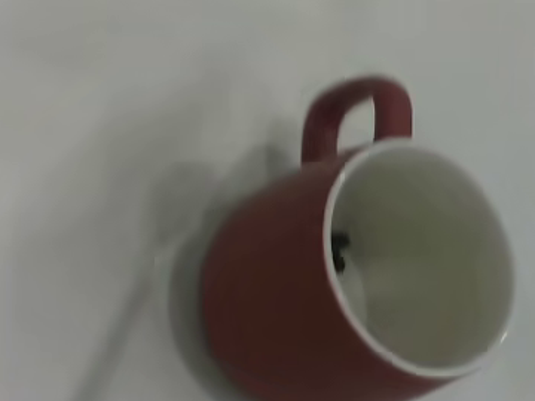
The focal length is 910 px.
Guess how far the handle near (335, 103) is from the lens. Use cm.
Around 35.4 cm.
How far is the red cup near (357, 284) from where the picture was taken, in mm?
Around 376 mm.
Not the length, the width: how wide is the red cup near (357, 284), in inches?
Around 4.4 in.
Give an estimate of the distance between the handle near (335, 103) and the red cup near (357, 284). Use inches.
Around 3.0 in.
